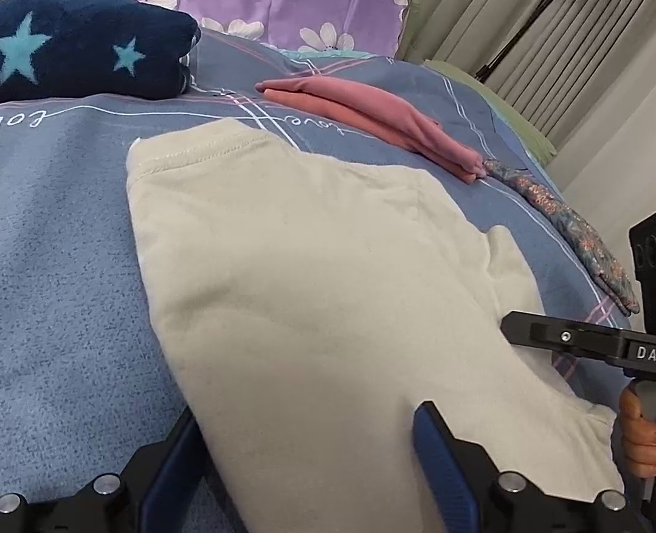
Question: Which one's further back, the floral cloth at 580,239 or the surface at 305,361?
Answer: The floral cloth at 580,239

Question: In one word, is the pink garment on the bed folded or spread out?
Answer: Folded

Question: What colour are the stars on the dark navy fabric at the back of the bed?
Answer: The stars are light teal blue.

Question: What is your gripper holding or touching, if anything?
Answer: The cream garment

